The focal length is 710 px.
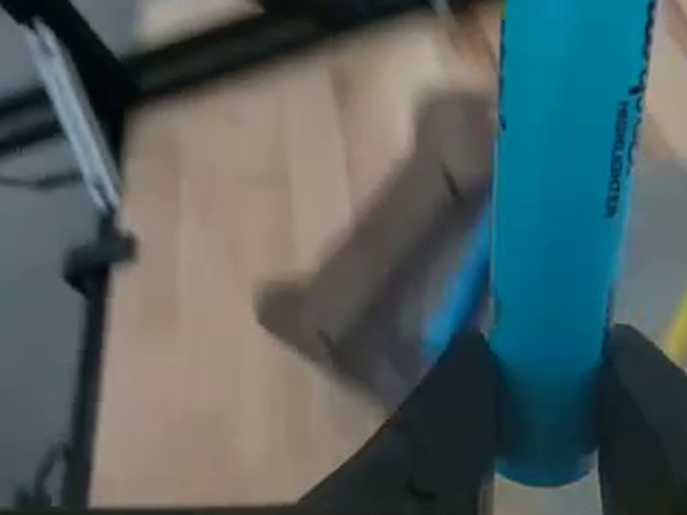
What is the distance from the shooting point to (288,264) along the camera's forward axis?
523mm

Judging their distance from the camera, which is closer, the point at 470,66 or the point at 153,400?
the point at 153,400

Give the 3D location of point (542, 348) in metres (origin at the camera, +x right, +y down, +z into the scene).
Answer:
(0.026, 0.012, 0.089)

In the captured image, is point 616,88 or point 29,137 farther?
point 29,137

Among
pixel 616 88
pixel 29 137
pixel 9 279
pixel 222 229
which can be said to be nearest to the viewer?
pixel 616 88

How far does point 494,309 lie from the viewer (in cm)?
9.3

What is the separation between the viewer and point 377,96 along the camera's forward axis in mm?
589

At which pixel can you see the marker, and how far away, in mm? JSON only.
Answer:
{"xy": [572, 85], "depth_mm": 74}

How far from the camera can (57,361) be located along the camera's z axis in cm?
170.3

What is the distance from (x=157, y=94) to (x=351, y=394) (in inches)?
15.04

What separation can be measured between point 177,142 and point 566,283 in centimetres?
59.7

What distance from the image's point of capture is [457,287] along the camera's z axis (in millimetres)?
445

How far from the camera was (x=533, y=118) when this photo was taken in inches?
3.07

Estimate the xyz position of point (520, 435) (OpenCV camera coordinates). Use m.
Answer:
(0.025, 0.025, 0.096)

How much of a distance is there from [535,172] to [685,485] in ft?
0.125

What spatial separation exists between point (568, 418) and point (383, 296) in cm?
38.0

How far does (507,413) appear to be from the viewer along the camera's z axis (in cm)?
9.5

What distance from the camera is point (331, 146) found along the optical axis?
574mm
